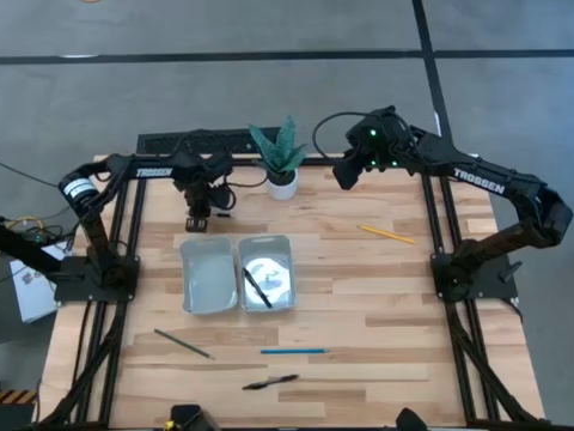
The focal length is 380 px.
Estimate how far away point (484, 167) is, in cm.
68.9
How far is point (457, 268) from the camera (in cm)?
91.5
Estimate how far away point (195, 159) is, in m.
0.878
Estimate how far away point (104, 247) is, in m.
0.867
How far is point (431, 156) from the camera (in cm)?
71.6
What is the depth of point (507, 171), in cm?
67.5
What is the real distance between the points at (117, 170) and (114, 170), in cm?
0.7
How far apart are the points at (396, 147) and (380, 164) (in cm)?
8.2
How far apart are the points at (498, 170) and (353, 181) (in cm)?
28.9
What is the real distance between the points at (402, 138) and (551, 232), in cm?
31.0
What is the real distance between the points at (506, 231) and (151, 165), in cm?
74.4
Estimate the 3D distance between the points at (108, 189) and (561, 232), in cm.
81.5
